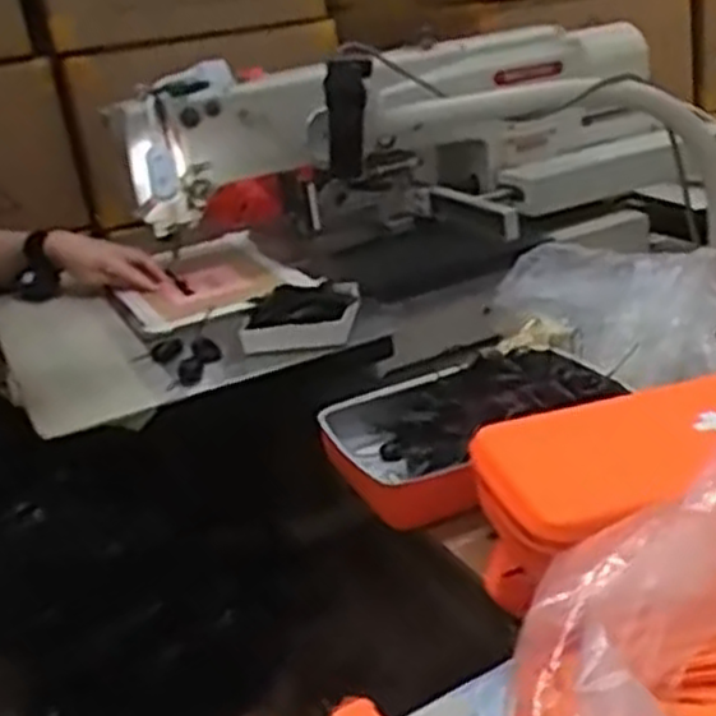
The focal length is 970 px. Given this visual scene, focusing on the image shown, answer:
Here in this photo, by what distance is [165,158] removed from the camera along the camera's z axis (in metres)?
1.11

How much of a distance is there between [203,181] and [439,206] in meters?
0.35

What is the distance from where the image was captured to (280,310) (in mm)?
1084

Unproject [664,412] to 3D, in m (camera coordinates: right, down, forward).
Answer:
(0.261, 0.047, 0.815)

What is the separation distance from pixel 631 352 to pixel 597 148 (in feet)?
2.02

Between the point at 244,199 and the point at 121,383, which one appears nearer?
the point at 121,383

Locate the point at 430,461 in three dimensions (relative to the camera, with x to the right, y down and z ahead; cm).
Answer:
(6.6, 9.3, 87.3)

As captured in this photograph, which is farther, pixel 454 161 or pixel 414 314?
pixel 454 161

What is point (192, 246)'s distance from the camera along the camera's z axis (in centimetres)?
134.8

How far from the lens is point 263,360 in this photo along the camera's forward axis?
107.1 centimetres

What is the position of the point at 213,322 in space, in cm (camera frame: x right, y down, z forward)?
(-17.0, -4.2, 115.5)

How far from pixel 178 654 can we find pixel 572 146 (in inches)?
36.34

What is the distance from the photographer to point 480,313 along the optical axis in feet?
3.94

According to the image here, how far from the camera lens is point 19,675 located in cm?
128.5

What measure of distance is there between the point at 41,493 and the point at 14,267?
0.34 meters

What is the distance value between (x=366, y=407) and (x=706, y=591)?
0.55 m

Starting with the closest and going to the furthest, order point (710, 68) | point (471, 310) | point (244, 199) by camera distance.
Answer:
point (471, 310)
point (244, 199)
point (710, 68)

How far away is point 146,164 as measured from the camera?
1.12 m

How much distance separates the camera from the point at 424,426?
3.032ft

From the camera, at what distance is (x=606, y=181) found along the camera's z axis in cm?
138.3

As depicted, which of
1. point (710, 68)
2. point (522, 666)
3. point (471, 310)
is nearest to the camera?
point (522, 666)

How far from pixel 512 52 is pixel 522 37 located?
38 mm

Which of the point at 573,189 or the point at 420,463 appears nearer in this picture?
the point at 420,463
